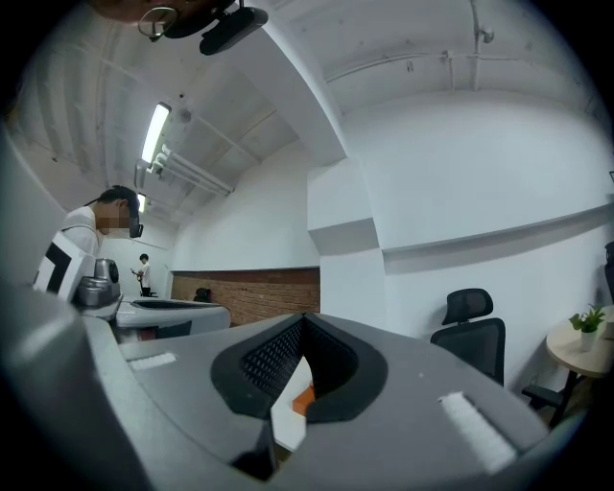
- Which one is more distant from the lens: the spot at (x=314, y=265) or the spot at (x=198, y=234)?
= spot at (x=198, y=234)
- Which one is more distant from the lens: the spot at (x=428, y=296) or the spot at (x=261, y=302)?
= spot at (x=261, y=302)
- Which one is more distant from the lens: the spot at (x=378, y=216) or the spot at (x=193, y=166)?
= spot at (x=193, y=166)
- Between the spot at (x=261, y=302) and the spot at (x=193, y=166), what's the distance? [feet] Number only.
= 6.8
- What's the distance to the spot at (x=200, y=133) from the camera position? [feet] Number only.
= 4.7
- Can you measure the spot at (x=378, y=216) to the spot at (x=314, y=265)? [feet] Number only.
= 1.9
